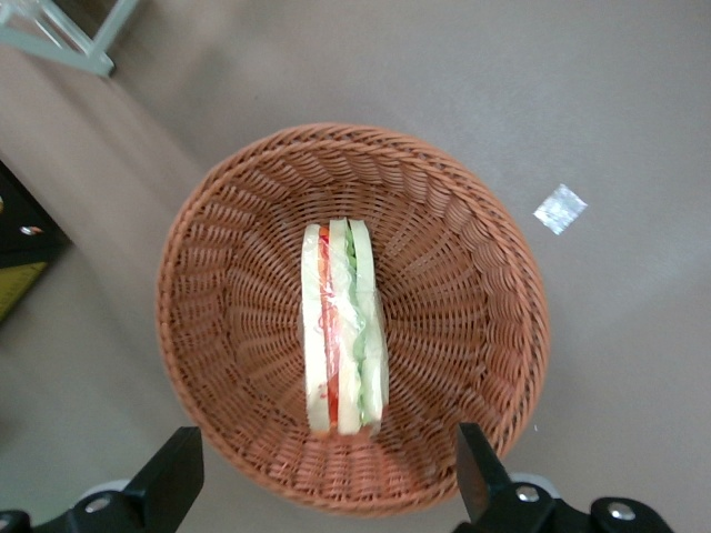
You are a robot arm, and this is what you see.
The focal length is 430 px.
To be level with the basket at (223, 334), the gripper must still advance 8.1 inches.
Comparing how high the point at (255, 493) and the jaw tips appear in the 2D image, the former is lower.
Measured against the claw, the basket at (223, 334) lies left.
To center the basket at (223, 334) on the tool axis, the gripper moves 4.1 inches left and 1.4 inches down.
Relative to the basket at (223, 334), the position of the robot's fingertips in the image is lower.
